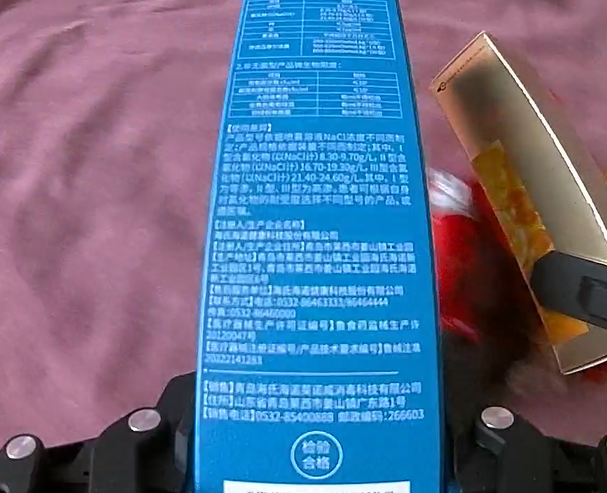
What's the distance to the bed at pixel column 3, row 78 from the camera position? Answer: I'd estimate 20.8 centimetres.
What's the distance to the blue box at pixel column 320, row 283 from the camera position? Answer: I'd estimate 8.0 centimetres.
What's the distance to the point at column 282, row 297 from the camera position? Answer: I'd estimate 7.9 centimetres.
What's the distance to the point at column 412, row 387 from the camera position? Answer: I'd estimate 7.3 centimetres.
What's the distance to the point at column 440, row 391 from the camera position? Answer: I'd estimate 7.3 centimetres.
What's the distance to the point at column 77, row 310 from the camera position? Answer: I'd estimate 20.0 centimetres.
